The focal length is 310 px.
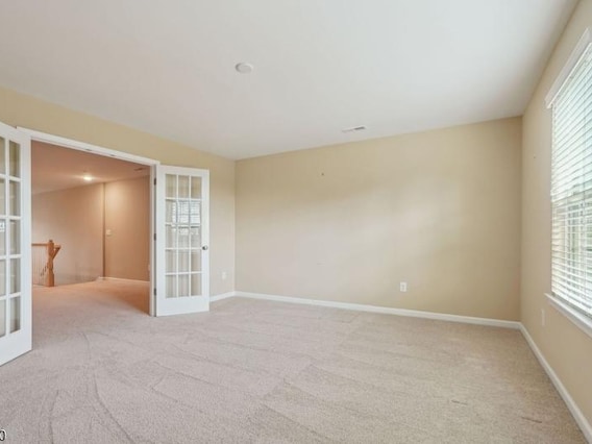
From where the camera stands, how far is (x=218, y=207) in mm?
5474

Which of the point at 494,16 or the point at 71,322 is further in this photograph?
the point at 71,322

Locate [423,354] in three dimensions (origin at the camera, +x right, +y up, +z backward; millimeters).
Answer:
(1216, -1274, -3046)

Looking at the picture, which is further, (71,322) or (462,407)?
(71,322)

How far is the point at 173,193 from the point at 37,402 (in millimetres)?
2993

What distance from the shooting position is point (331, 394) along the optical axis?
2276 millimetres

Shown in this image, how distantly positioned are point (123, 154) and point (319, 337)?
331cm

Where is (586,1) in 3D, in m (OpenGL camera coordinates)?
(1.68, 1.28, -1.89)

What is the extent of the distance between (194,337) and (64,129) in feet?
8.80

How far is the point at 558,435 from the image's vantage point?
1892mm

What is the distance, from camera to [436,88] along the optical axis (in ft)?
10.1

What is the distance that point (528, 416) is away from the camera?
6.81 ft

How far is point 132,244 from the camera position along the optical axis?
7226 mm

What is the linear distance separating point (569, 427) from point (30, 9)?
419 cm

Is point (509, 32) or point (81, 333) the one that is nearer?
point (509, 32)

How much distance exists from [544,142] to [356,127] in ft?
6.56

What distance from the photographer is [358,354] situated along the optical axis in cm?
303

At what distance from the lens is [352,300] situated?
479 centimetres

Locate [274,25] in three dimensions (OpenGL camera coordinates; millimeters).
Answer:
(-148, 1321, -2095)

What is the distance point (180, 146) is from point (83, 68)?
2.25 m

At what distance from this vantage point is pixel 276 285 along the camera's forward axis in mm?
5400

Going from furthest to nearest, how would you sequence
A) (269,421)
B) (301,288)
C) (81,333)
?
(301,288), (81,333), (269,421)

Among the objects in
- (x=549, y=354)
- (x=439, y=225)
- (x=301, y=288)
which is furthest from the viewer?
(x=301, y=288)
